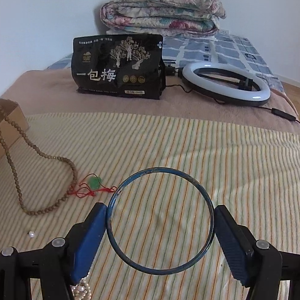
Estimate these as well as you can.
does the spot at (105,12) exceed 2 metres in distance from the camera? No.
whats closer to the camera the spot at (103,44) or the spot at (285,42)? The spot at (103,44).
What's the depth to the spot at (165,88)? 0.460 metres.
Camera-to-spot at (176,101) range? 0.414 metres.
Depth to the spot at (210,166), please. 0.276 metres.
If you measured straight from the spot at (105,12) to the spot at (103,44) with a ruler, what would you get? 0.824 metres.
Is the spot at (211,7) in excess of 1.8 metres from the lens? No.
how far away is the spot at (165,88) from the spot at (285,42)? 1.446 metres.
